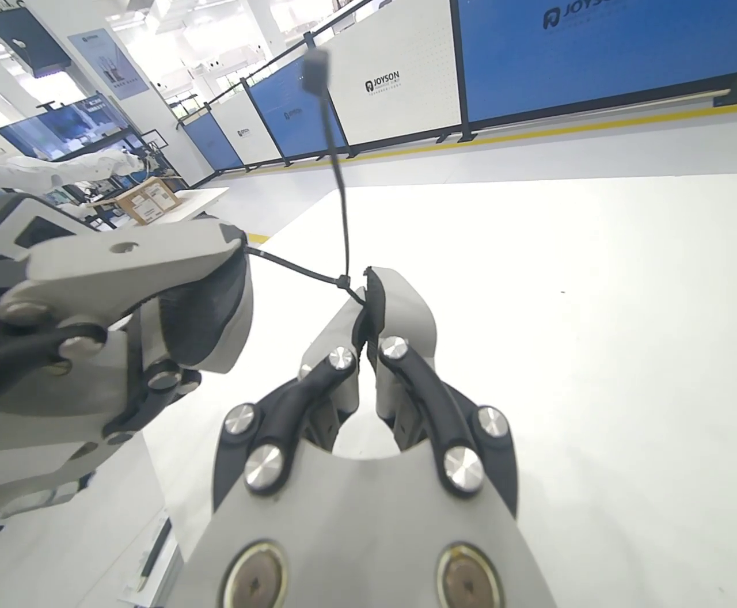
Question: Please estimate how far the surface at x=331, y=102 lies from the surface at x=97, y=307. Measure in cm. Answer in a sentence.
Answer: The segment joining the surface at x=331, y=102 and the surface at x=97, y=307 has a length of 304.7 centimetres.

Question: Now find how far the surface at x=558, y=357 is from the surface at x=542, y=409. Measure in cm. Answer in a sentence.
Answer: Measured in 3D, the distance from the surface at x=542, y=409 to the surface at x=558, y=357 is 4.8 centimetres.

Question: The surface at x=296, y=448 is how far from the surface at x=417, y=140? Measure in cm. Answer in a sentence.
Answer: The surface at x=417, y=140 and the surface at x=296, y=448 sit about 276.0 centimetres from each other.

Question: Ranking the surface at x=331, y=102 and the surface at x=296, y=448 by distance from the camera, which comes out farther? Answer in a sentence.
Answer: Of the surface at x=331, y=102 and the surface at x=296, y=448, the one sitting further away is the surface at x=331, y=102.

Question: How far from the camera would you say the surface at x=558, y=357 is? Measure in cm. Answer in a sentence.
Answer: The surface at x=558, y=357 appears at a camera distance of 21.7 centimetres.

